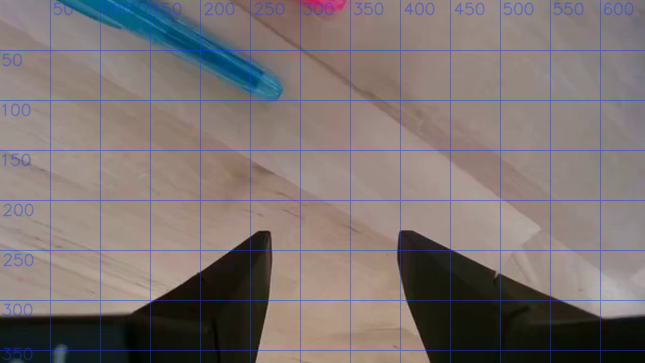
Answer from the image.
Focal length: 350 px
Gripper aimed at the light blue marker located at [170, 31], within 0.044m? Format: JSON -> {"value": false}
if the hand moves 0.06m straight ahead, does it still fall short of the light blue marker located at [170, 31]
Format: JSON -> {"value": false}
